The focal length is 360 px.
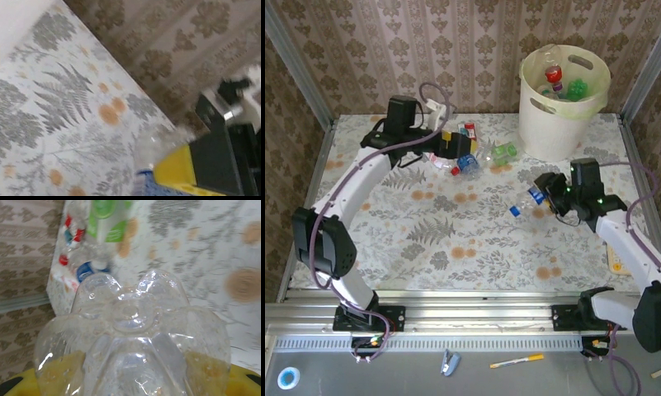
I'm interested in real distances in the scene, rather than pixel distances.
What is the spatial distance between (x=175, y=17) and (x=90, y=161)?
342 millimetres

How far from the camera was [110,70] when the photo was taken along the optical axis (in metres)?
0.683

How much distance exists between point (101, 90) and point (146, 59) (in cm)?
17.7

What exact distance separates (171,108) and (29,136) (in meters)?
0.400

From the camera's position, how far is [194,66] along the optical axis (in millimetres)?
742

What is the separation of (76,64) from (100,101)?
0.077m

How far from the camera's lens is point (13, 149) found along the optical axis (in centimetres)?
43.6

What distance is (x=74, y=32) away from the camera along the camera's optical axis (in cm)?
67.2

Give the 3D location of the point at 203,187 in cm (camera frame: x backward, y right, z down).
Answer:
(-28.2, 5.5, 6.9)

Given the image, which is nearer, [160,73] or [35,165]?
[35,165]

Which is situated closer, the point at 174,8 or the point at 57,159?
the point at 57,159

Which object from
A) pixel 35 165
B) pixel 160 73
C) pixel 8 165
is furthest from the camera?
pixel 160 73

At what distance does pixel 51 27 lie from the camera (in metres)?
0.634

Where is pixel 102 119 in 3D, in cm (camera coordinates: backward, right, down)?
(-58.9, -4.6, 3.5)

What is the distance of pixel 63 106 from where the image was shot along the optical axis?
0.543 metres

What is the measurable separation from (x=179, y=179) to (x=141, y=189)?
0.038m

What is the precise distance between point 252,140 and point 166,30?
46.1cm

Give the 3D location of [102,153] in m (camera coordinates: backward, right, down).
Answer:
(-0.543, -0.042, 0.084)

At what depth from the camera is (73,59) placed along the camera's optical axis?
625 mm

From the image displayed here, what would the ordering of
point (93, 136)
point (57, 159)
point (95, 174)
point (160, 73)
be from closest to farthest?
point (57, 159) < point (95, 174) < point (93, 136) < point (160, 73)

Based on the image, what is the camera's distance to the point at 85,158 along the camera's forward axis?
0.512 meters

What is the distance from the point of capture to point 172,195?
0.300 meters

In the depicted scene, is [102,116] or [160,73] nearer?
[102,116]
